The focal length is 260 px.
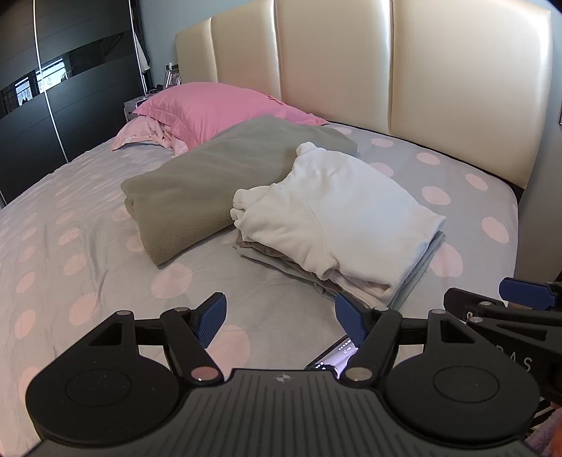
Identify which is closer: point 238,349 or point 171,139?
point 238,349

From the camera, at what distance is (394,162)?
24.59 inches

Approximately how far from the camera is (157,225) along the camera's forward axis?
411mm

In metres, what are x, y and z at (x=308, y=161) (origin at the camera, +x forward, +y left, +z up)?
(0.475, -0.048, 0.134)

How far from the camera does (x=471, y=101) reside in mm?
507

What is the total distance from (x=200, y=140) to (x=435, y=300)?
709 mm

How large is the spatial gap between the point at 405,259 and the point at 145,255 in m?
0.424

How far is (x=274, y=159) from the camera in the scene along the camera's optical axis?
0.546 meters

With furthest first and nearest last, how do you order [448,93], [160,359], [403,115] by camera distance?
[403,115], [448,93], [160,359]

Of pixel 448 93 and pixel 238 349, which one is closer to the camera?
pixel 238 349

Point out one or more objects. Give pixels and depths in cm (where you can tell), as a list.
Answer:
- folded olive-grey blanket (211, 176): 49.7 cm
- folded white sweatshirt (337, 207): 36.0 cm
- dark wardrobe (53, 88)
- cream padded headboard (351, 63): 71.3 cm

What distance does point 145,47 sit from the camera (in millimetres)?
1826

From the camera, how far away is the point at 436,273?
342mm

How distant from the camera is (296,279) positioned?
1.187ft

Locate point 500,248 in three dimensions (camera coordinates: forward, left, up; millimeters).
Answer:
(360, -405, -29)

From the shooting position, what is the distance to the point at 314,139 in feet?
2.031

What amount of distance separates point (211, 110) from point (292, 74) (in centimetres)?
39.8

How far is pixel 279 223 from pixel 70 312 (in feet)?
1.300
